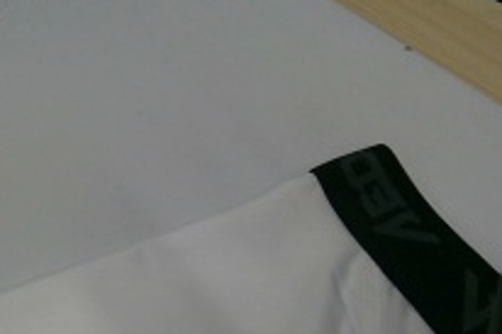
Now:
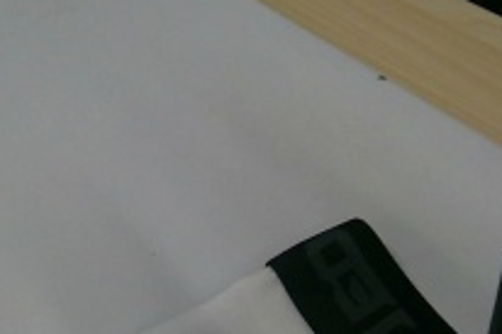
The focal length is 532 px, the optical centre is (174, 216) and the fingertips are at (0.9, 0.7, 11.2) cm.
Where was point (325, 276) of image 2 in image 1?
[354, 183]
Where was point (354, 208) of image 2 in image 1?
[378, 140]
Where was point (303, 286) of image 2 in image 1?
[336, 189]
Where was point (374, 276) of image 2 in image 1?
[391, 186]
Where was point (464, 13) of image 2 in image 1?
[483, 5]
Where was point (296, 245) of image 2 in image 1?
[332, 159]
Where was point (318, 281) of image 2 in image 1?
[348, 186]
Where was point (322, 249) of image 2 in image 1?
[353, 164]
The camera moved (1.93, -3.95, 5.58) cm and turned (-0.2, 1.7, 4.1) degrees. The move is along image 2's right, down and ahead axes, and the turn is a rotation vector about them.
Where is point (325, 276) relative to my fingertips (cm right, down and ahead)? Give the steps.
Match in image 1: (354, 183)
Lens distortion: small
With the camera's turn undone = (354, 183) rotated by (0.2, -1.7, -4.1) degrees = (334, 169)
Parallax in y = 169 - 276 = -107 px
Pixels from centre = 169 - 216 = -47 px
Depth = (focal length * move down - pixels from centre * move ahead) / parallax = (532 * (-3.95) - (-47) * 5.58) / (-107) = (-2101.4 - (-262.26)) / (-107) = -1839.14 / (-107) = 17.2 cm
Right of the camera = (x - centre x) * depth / focal length = (325 - 174) * 17.2 / 532 = 4.9 cm
Down from the camera = (y - centre y) * depth / focal length = (276 - 216) * 17.2 / 532 = 1.9 cm
Offset = (right, down, depth) - fingertips = (4.9, 1.9, 17.2) - (0.9, 0.7, 11.2) = (4.0, 1.2, 6.0) cm
Between the fingers? no
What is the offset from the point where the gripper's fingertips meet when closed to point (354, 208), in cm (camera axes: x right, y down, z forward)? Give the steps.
Match in image 1: (378, 140)
Lens distortion: small
With the camera's turn undone = (378, 140) rotated by (0.2, -1.7, -4.1) degrees = (354, 125)
Parallax in y = 125 - 208 = -83 px
Pixels from centre = 125 - 216 = -91 px
Depth = (focal length * move down - pixels from centre * move ahead) / parallax = (532 * (-3.95) - (-91) * 5.58) / (-83) = (-2101.4 - (-507.78)) / (-83) = -1593.62 / (-83) = 19.2 cm
Right of the camera = (x - centre x) * depth / focal length = (354 - 174) * 19.2 / 532 = 6.5 cm
Down from the camera = (y - centre y) * depth / focal length = (208 - 216) * 19.2 / 532 = -0.3 cm
Offset = (right, down, depth) - fingertips = (6.5, -0.3, 19.2) - (0.9, 0.7, 11.2) = (5.6, -1.0, 8.0) cm
Between the fingers? no
